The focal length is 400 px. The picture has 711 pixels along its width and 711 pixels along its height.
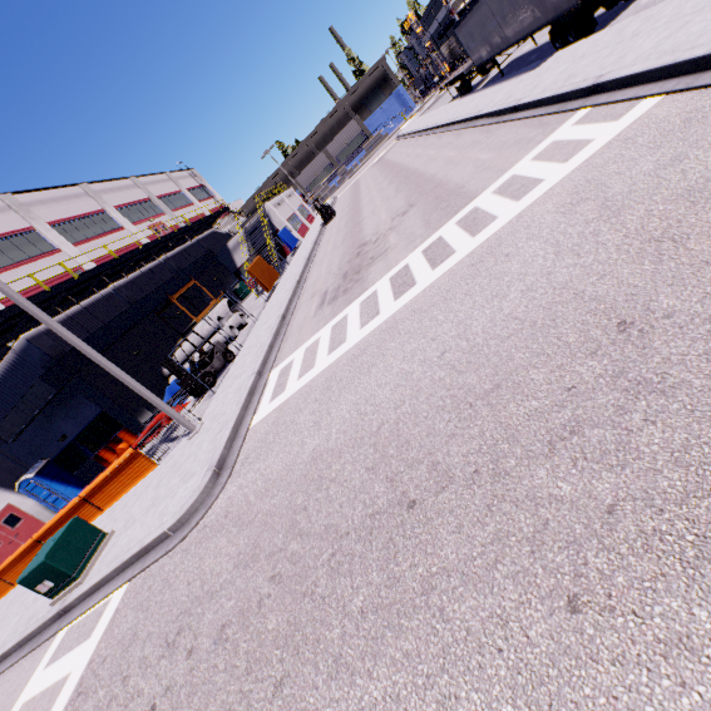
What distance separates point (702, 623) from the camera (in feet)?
6.80

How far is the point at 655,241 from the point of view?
14.6ft

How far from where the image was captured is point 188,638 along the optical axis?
5338 mm

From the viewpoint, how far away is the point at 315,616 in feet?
13.2

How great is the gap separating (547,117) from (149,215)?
36794 millimetres

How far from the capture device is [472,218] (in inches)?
370

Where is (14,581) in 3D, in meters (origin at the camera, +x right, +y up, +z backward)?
(-13.83, -9.17, -16.15)

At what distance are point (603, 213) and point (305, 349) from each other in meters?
7.99

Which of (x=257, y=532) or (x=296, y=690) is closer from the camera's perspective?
(x=296, y=690)

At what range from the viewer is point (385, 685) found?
3017 mm

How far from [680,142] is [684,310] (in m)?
3.52

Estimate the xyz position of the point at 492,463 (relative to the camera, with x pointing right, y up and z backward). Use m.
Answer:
(1.32, -1.04, -3.83)

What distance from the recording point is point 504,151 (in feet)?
38.0

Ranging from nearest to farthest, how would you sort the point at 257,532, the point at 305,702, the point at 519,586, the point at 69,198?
the point at 519,586
the point at 305,702
the point at 257,532
the point at 69,198

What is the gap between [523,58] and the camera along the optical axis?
2408cm

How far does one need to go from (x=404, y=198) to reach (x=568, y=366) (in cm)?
1536

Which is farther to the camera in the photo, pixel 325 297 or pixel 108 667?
pixel 325 297

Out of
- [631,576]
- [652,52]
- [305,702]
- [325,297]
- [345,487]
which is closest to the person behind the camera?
[631,576]

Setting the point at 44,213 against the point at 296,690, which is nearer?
the point at 296,690

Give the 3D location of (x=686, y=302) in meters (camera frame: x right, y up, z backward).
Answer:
(2.97, 0.47, -3.58)

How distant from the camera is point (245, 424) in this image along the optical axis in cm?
1031

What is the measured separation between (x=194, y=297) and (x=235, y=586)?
102ft

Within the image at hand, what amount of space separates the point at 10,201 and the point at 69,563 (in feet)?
82.5
